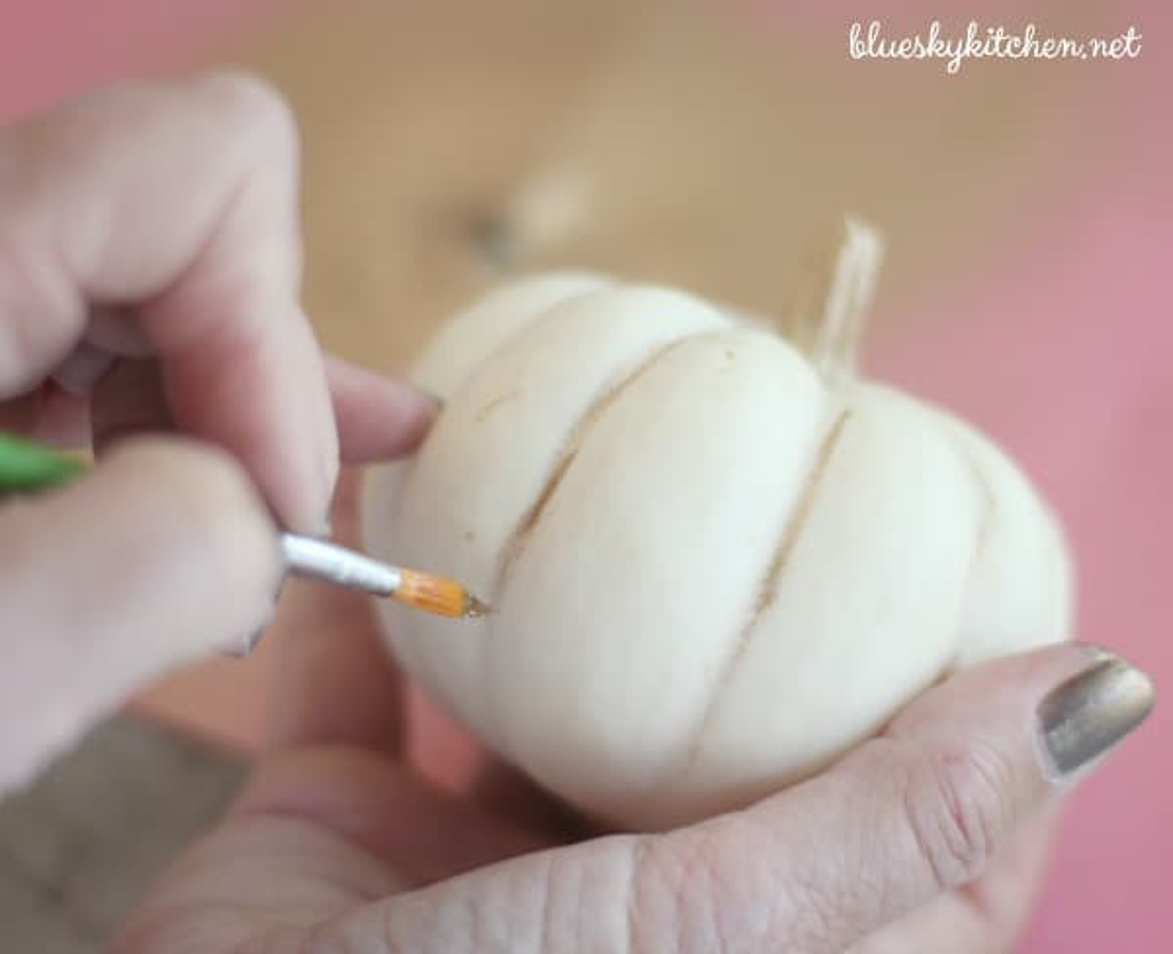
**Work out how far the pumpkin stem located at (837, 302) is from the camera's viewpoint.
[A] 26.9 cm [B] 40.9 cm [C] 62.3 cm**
[A]

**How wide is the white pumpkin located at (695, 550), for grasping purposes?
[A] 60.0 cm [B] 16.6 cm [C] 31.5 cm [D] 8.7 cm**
[D]

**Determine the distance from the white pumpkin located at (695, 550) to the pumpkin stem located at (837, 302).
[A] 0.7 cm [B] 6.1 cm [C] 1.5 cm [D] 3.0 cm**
[B]

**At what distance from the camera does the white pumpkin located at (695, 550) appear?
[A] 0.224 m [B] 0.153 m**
[A]

